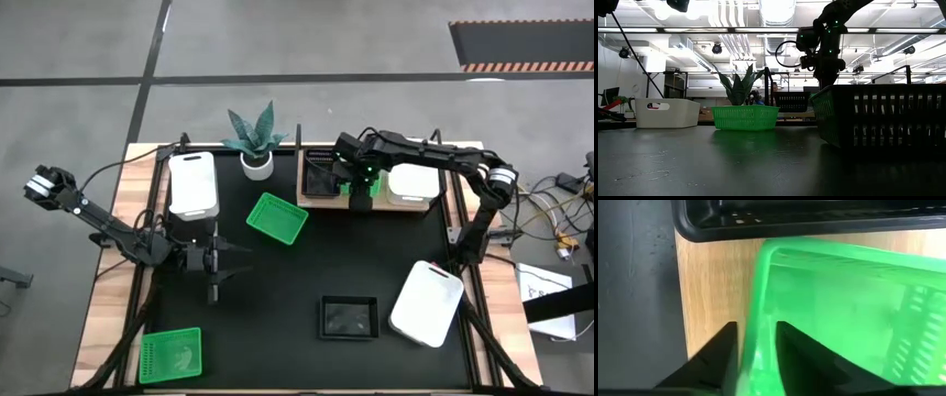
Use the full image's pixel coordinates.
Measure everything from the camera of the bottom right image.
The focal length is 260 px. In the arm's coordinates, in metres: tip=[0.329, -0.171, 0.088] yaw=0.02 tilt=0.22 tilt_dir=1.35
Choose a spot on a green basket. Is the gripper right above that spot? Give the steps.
Green basket: at (867, 309)
Spot straight below the gripper: (751, 312)
Offset right in the picture ≈ 0.071 m
Offset up in the picture ≈ 0.002 m
Picture right, in the arm's axes = (cos(yaw), sin(yaw)) = (cos(0.02), sin(0.02)) = (1.000, 0.020)
Picture up, in the arm's axes = (-sin(yaw), cos(yaw)) = (-0.020, 1.000)
Move = offset right × picture right + offset up × picture up = 0.071 × (1.000, 0.020) + 0.002 × (-0.020, 1.000) = (0.071, 0.003) m
Target = tip + move = (0.329, -0.171) + (0.071, 0.003) = (0.400, -0.168) m
Distance to move = √(0.071² + 0.003²) = 0.071 m
Lined up (within 0.02 m)? 0.071 ≥ 0.02, so no
